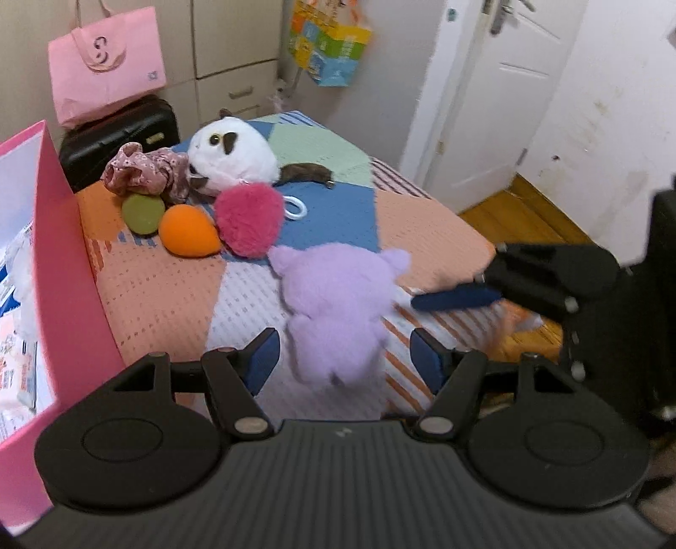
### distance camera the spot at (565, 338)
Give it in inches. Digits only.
5.0

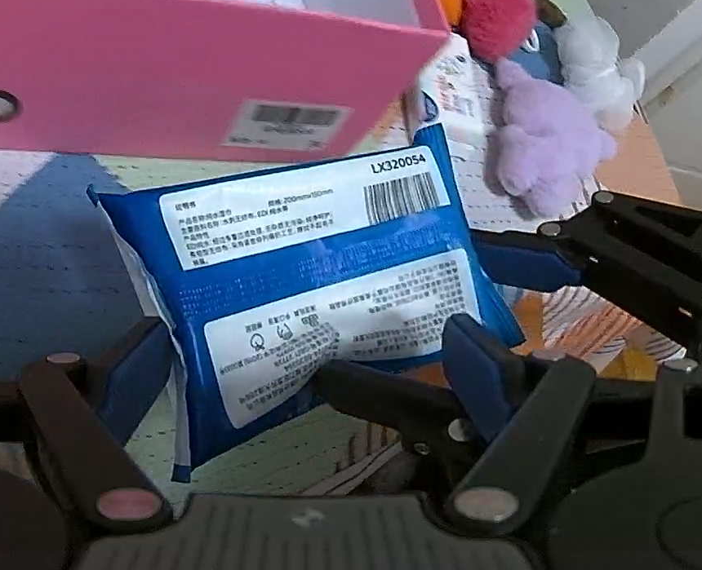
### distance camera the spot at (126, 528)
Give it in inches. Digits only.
2.3

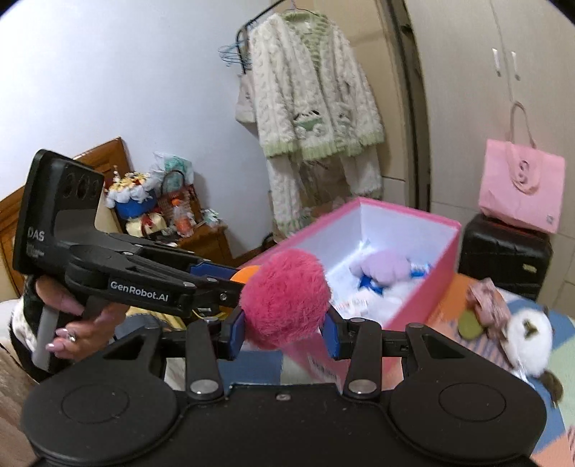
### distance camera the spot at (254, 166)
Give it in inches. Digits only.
62.7

